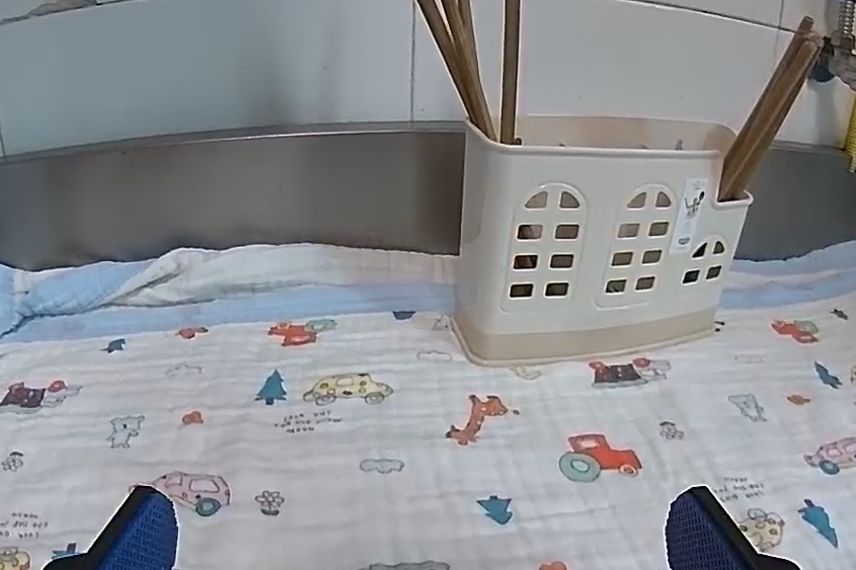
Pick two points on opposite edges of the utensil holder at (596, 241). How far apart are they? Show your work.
Real span ≈ 15.6 cm
Edges: (600, 357), (607, 118)
Span in the image = √((607 − 600)² + (357 − 118)²) = 239 px
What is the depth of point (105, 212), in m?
0.43
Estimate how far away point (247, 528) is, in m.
0.27
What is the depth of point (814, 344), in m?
0.41
